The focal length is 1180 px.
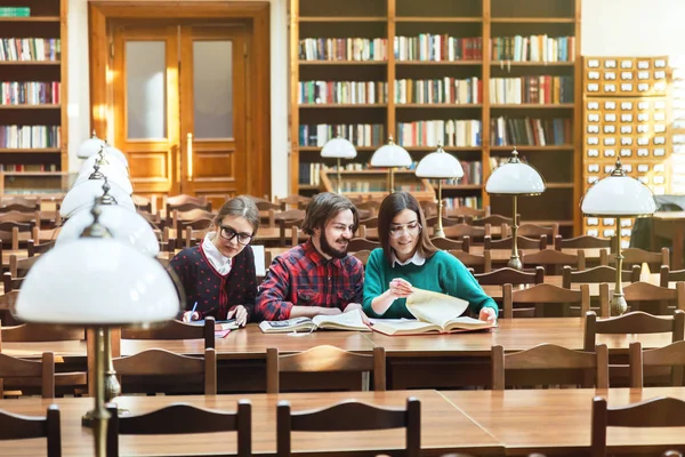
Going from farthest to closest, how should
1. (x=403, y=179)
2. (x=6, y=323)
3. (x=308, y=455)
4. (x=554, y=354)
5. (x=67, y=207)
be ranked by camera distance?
(x=403, y=179) > (x=6, y=323) > (x=67, y=207) > (x=554, y=354) > (x=308, y=455)

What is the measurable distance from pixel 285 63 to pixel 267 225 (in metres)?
3.51

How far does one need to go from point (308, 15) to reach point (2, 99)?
3.14m

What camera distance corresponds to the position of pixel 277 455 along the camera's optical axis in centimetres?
249

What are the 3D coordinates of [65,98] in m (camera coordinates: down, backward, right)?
(-1.27, -11.56, -2.72)

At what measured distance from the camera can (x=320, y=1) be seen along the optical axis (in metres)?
11.8

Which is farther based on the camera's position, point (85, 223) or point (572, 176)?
point (572, 176)

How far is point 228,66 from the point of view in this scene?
1219 centimetres

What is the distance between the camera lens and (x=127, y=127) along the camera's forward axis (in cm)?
1203

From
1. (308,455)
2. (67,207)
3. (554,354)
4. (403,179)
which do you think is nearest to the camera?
(308,455)

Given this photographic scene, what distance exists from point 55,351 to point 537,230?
4572 millimetres

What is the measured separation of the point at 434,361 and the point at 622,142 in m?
8.01

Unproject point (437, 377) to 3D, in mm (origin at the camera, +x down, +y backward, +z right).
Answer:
(496, -3912, 317)

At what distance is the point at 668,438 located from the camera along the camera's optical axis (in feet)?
9.04

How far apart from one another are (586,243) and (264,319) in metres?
3.11

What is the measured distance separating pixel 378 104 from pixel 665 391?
8325 mm

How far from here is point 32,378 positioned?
3.71 meters

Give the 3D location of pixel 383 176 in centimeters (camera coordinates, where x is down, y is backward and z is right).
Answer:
(-45, -1021, 35)

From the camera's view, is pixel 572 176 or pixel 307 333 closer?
pixel 307 333

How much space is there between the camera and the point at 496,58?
11555 mm

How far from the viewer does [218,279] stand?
4555 mm

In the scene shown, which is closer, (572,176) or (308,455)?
(308,455)

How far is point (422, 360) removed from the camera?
3.90 metres
